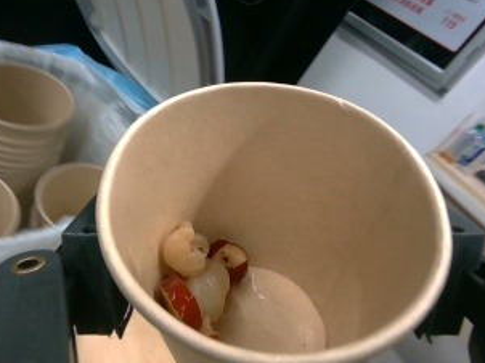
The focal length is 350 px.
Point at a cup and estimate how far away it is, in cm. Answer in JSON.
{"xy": [265, 161], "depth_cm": 12.0}
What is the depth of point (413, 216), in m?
0.078
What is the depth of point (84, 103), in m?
0.322
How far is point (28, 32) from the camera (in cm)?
88.3
